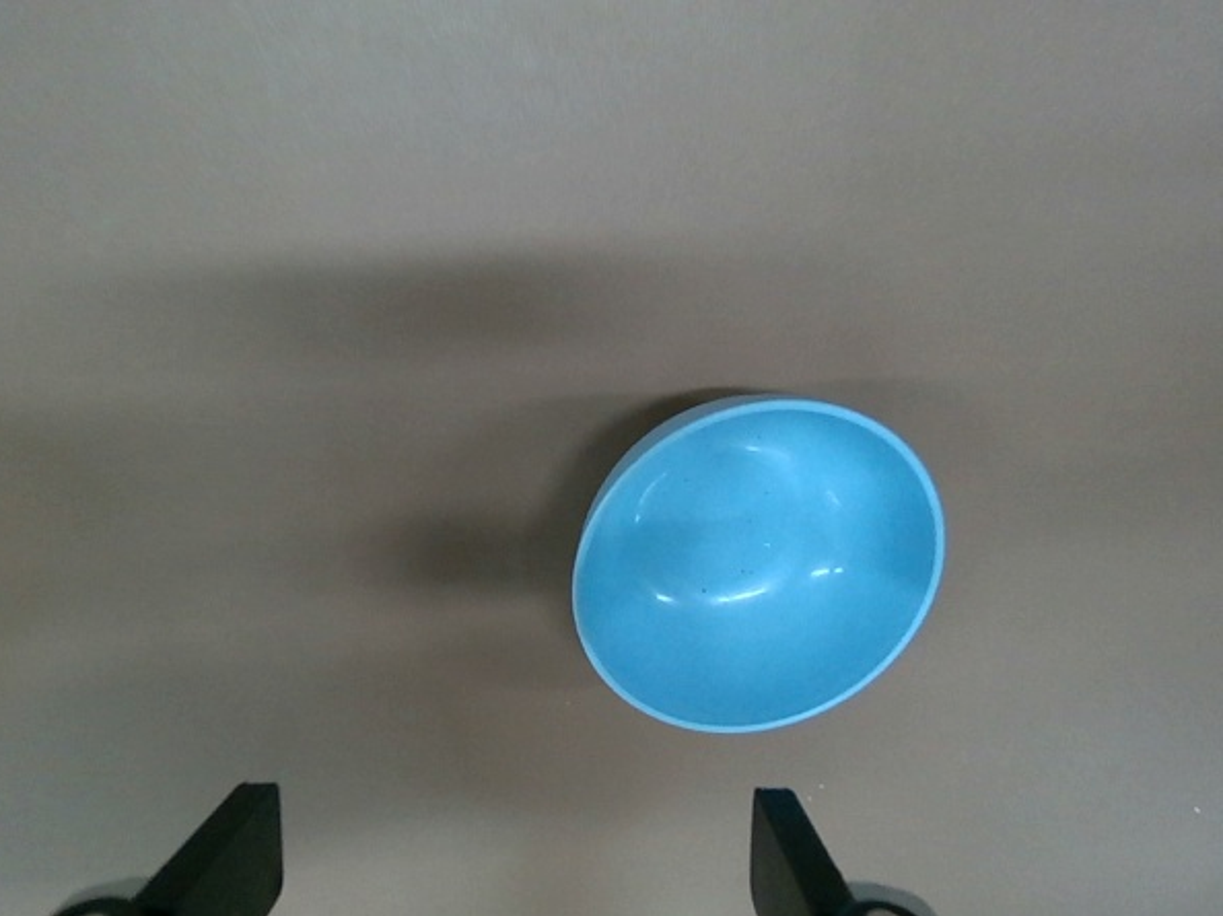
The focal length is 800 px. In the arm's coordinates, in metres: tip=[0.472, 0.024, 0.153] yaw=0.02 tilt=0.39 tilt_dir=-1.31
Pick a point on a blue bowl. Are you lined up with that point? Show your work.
Blue bowl: pixel (760, 562)
Spot straight below the gripper: (499, 471)
Offset right in the picture ≈ 0.105 m
Offset up in the picture ≈ -0.044 m
Picture right, in the arm's axes = (cos(yaw), sin(yaw)) = (cos(0.02), sin(0.02)) = (1.000, 0.020)
Picture up, in the arm's axes = (-sin(yaw), cos(yaw)) = (-0.020, 1.000)
Move = offset right * picture right + offset up * picture up = 0.105 * (1.000, 0.020) + (-0.044) * (-0.020, 1.000) = (0.106, -0.042) m
Target = tip + move = (0.472, 0.024) + (0.106, -0.042) = (0.578, -0.018) m
Distance to move = sqrt(0.106^2 + (-0.042)^2) = 0.114 m
Lined up (within 0.02 m)? 0.114 >= 0.02, so no
